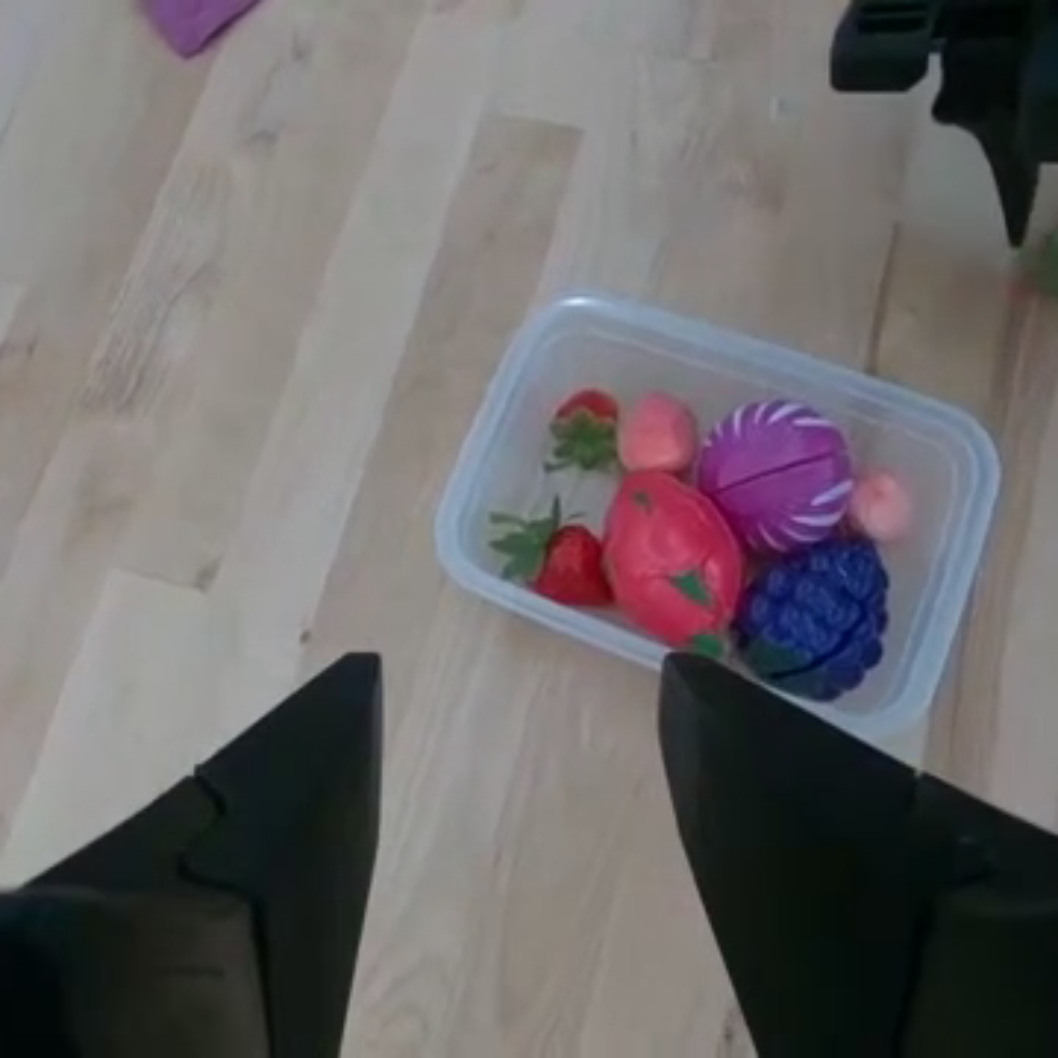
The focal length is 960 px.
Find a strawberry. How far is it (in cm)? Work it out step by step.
Pixel: (583, 427)
Endpoints: (581, 467), (586, 388)
Span in the image = √((586 - 581)² + (467 - 388)²) = 79 px
Physical span ≈ 3.2 cm
Distance = focal length × physical span / span in the image = 960 × 3.2 / 79 = 38.9 cm
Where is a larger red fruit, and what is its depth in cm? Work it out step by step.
Pixel: (674, 553)
Endpoints: (650, 634), (693, 491)
Span in the image = √((693 - 650)² + (634 - 491)²) = 149 px
Physical span ≈ 5.2 cm
Distance = focal length × physical span / span in the image = 960 × 5.2 / 149 = 33.5 cm
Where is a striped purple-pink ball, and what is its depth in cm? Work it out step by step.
Pixel: (771, 465)
Endpoints: (732, 412), (829, 534)
Span in the image = √((829 - 732)² + (534 - 412)²) = 156 px
Physical span ≈ 5.4 cm
Distance = focal length × physical span / span in the image = 960 × 5.4 / 156 = 33.2 cm
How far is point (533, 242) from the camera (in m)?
0.419
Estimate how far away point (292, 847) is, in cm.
6.6
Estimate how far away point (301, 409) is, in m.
0.412
